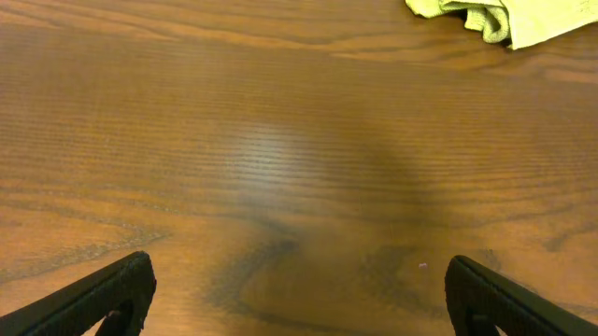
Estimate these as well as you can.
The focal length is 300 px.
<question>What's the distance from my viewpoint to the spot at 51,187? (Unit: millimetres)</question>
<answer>approx. 193 mm</answer>
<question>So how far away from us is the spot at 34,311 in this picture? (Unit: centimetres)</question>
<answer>approx. 5.9 cm</answer>
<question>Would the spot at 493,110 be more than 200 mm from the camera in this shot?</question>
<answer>yep</answer>
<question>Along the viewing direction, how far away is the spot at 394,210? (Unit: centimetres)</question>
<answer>approx. 21.1 cm</answer>
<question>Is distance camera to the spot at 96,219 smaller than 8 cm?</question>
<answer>nope</answer>
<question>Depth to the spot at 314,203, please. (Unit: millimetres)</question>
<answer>approx. 207 mm</answer>
